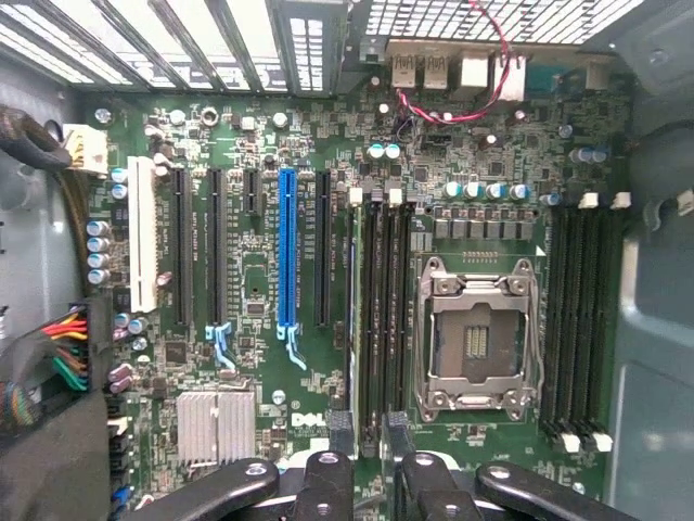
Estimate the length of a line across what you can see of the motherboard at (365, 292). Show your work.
Actual span: about 31.0 cm
Endpoints: (112, 300), (616, 286)
Span in the image = sqrt((616 - 112)^2 + (300 - 286)^2) = 504 px
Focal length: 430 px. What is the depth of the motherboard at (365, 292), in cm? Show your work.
Depth = focal length * actual span / span in the image = 430 * 31.0 / 504 = 26.4 cm
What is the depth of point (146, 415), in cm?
25.9
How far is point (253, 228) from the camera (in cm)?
25.3
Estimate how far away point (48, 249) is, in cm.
22.3
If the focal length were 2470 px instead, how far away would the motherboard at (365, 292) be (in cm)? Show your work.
Depth = focal length * actual span / span in the image = 2470 * 31.0 / 504 = 151.9 cm
